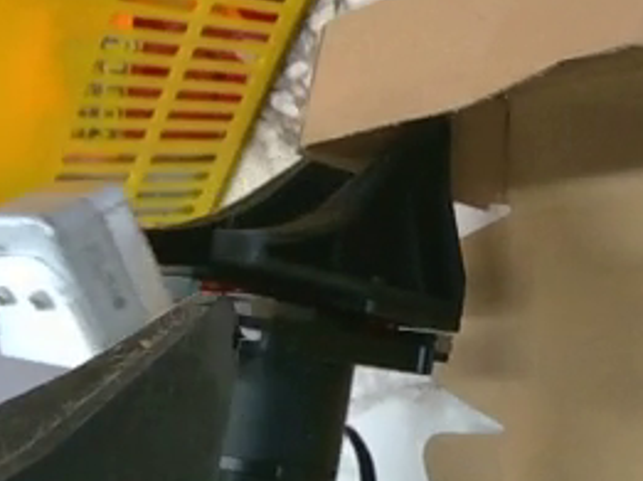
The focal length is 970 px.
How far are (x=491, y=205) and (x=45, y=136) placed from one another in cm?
25.4

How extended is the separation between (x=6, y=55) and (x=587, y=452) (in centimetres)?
33.0

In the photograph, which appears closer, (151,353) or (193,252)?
(151,353)

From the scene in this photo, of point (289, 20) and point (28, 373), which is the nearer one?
point (289, 20)

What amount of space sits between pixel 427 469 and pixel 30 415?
1.183 ft

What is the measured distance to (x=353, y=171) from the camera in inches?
15.23

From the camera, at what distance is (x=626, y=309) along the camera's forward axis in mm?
343

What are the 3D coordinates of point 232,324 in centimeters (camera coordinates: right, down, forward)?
(-1.3, 1.3, 15.6)

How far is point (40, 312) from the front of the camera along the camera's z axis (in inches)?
10.62

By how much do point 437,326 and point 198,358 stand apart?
0.216 meters

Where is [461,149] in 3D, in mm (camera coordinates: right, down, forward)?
(59, -38, 403)

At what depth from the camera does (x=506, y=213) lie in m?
0.404

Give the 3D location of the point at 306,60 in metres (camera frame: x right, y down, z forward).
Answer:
(-0.007, -0.103, 0.559)

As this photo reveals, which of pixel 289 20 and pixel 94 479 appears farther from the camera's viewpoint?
pixel 289 20

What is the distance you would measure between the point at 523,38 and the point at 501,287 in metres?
0.164

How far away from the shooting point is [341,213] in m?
0.324

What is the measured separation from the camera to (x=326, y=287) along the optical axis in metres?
0.309

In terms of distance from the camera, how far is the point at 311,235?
1.015 ft

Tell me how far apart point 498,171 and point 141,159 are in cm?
24.9

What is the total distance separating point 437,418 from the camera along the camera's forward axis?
44.2 cm

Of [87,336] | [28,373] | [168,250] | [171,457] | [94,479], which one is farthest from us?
[28,373]

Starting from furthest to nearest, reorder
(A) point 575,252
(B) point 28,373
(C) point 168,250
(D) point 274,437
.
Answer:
(B) point 28,373, (A) point 575,252, (C) point 168,250, (D) point 274,437

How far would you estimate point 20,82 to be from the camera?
1.667 feet
